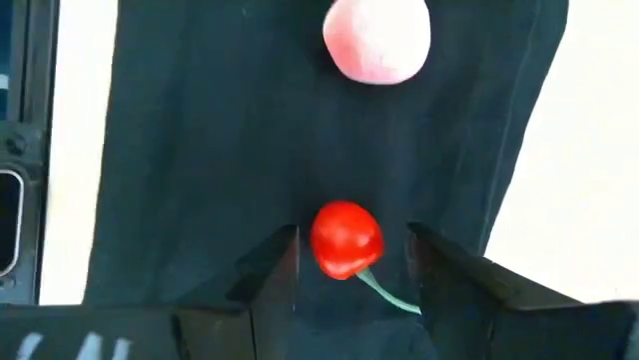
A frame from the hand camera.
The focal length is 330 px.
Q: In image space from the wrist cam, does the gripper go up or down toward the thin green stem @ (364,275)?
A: down
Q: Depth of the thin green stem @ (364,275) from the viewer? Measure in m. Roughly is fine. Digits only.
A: 0.11
